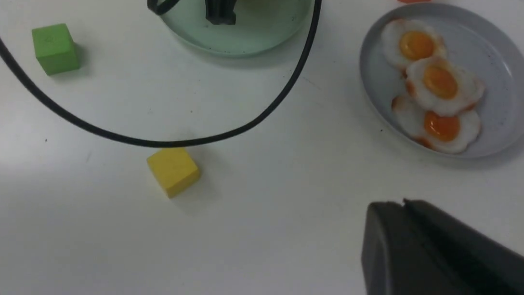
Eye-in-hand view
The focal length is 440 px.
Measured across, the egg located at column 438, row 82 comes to 8.0 centimeters.
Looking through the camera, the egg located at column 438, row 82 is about 45.7 centimeters away.
